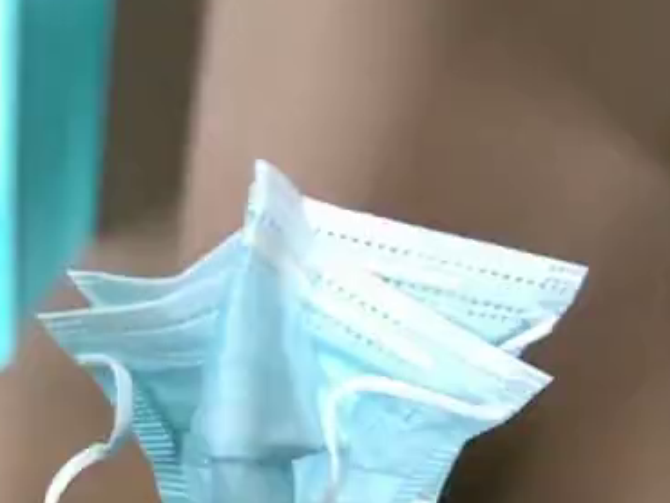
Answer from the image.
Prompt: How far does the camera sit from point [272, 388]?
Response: ~5.1 inches.

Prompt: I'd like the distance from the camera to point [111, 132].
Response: ~12.6 inches.

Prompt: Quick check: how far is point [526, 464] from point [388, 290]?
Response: ~10.3 inches.

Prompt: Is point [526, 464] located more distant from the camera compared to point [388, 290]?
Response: Yes.

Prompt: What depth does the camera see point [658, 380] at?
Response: ~13.5 inches.

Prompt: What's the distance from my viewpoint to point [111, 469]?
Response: ~15.3 inches.

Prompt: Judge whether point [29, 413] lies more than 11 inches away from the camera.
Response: Yes.

